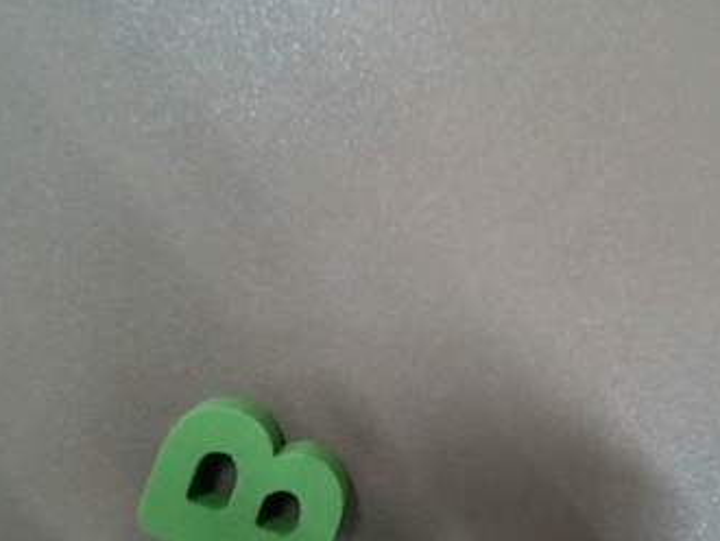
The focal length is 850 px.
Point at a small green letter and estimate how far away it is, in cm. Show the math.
Pixel: (252, 505)
Endpoints: (159, 452), (338, 521)
Apparent size = sqrt((338 - 159)**2 + (521 - 452)**2) = 192 px
Physical size ~ 3.1 cm
Distance = focal length * physical size / apparent size = 850 * 3.1 / 192 = 13.7 cm
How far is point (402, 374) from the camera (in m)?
0.14
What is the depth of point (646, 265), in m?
0.14
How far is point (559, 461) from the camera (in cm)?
14.6
